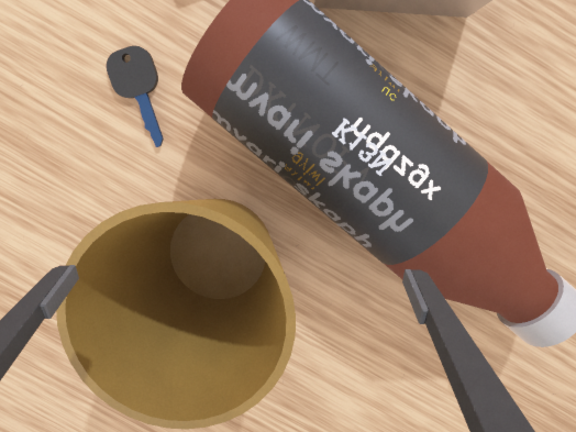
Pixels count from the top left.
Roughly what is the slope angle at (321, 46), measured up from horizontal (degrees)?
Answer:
33
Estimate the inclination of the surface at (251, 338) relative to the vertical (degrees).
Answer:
9
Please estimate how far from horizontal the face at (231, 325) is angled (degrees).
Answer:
81
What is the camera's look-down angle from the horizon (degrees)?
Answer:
78
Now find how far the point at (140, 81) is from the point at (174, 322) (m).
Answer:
0.11
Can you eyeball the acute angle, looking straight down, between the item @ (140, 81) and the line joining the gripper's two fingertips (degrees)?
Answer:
72
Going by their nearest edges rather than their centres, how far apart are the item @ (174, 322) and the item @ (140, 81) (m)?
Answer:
0.03
